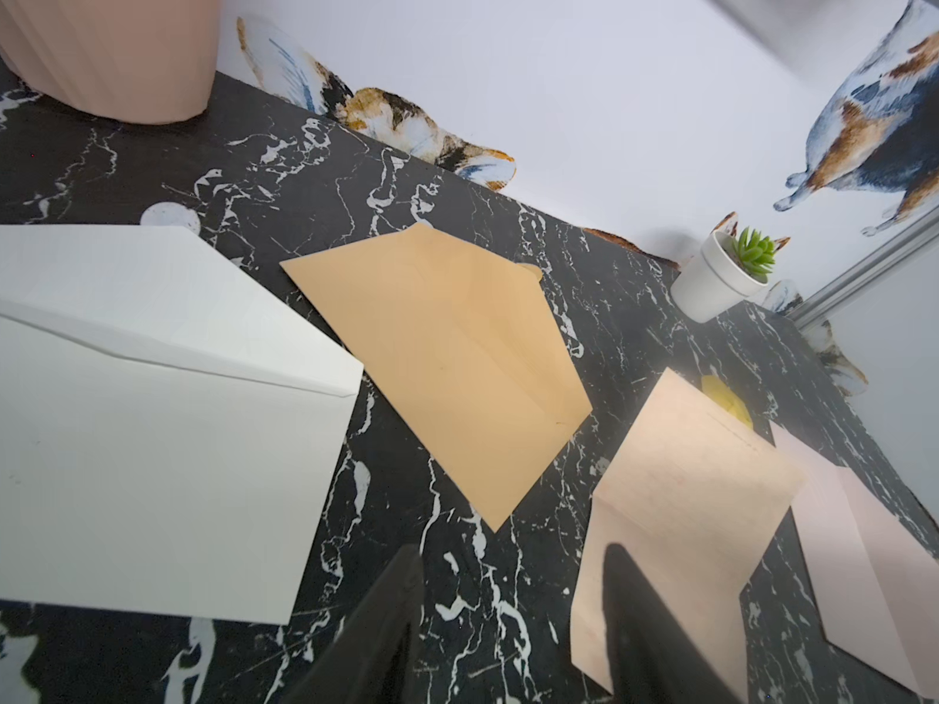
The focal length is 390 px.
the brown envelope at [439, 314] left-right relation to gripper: left
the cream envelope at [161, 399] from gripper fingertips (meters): 0.196
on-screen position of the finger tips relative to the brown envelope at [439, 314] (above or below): below
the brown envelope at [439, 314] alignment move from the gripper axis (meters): left: 0.059 / down: 0.032
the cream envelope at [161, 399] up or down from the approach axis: down
